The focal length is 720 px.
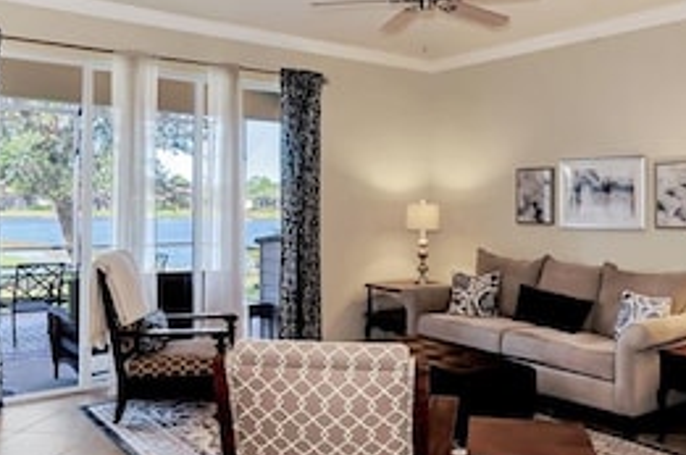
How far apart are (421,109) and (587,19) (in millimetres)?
2027

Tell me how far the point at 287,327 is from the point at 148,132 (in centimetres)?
195

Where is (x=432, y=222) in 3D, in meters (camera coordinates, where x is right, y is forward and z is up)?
(0.85, 6.62, 0.06)

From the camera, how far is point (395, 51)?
6664 mm

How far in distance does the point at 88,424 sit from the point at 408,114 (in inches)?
157

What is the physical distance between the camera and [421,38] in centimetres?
622

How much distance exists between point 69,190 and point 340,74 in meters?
2.54

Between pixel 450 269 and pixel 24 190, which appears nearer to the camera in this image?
pixel 24 190

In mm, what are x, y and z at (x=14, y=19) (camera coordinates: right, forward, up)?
(-2226, 4998, 1426)

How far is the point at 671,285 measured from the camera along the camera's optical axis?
15.6 ft

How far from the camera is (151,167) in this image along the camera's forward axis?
18.3 ft

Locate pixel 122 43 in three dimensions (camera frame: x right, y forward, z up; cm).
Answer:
(-163, 542, 138)

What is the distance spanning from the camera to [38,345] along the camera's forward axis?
6.84m

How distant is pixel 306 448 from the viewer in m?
2.11

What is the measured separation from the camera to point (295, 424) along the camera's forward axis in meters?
2.10

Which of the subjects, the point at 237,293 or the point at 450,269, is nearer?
the point at 237,293

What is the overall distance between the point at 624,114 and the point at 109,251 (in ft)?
13.2

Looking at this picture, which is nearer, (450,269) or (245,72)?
(245,72)

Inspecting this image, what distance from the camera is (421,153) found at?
7095mm

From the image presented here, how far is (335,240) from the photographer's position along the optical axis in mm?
6545

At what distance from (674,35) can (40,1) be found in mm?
4521
